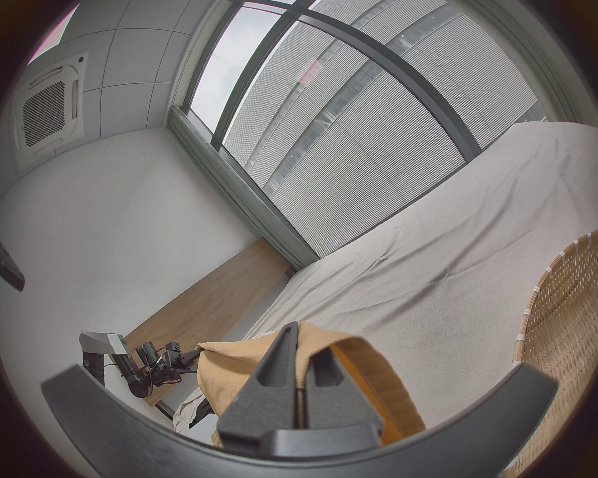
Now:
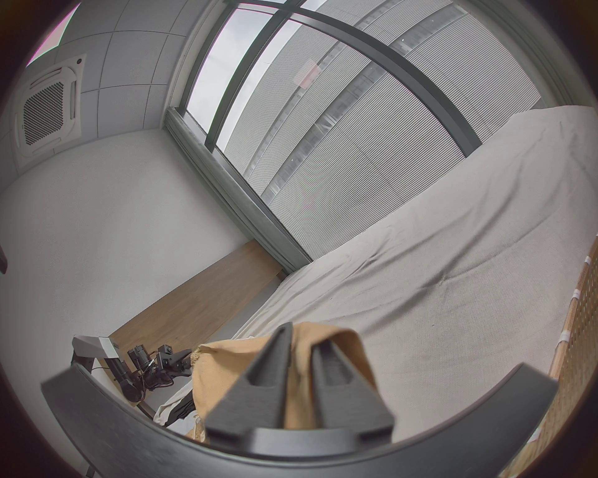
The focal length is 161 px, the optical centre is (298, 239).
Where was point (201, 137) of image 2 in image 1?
[206, 136]
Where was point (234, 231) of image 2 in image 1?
[242, 230]
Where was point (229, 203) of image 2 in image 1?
[238, 202]
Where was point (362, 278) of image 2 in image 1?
[375, 274]
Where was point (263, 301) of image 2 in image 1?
[273, 297]
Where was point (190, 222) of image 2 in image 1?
[200, 221]
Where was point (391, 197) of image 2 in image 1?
[395, 198]
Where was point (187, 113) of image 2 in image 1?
[191, 111]
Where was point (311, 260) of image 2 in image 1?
[318, 256]
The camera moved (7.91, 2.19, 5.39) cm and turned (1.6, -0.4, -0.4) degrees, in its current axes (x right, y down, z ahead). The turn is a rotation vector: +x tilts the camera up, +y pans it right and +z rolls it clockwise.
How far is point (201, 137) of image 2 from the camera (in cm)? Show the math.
In image 1: (206, 136)
Lens distortion: too large to triangulate
Depth ~ 143.7 cm
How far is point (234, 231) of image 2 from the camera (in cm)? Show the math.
In image 1: (242, 230)
Lens distortion: small
Without the rotation = (242, 230) rotated by (-1.6, 0.4, 0.4) degrees = (243, 234)
Shift in x = 243 - 234 = 9 px, too small to triangulate
Depth ~ 148.8 cm
